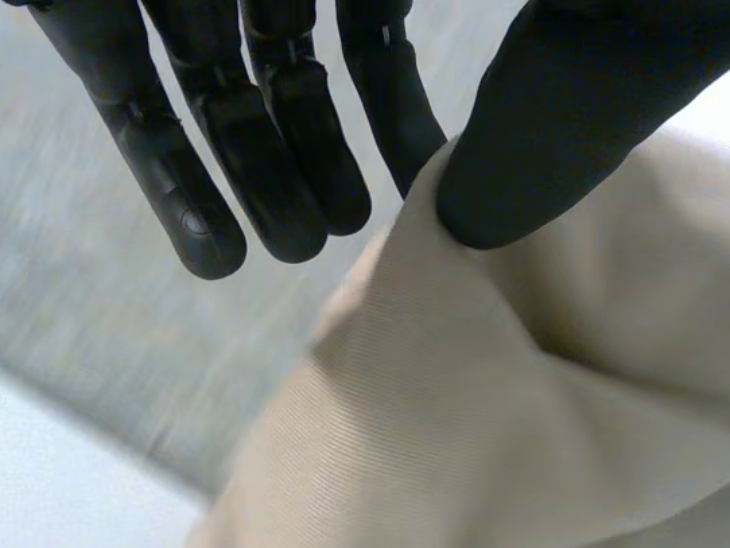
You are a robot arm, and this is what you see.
(1) How far into the scene is the point at (51, 209), counting from the camera? A rough figure will do.
Solution: 447 mm
(2) Could you estimate how far the point at (291, 295) is from the camera? A rough figure will do.
Solution: 492 mm
(3) Give me the depth of the point at (360, 131). A rough figure will do.
Solution: 491 mm
(4) What's the depth to the point at (129, 339)? A rough figure will do.
Solution: 468 mm
(5) distance camera the point at (193, 310)
A rough figure will do.
Solution: 476 mm
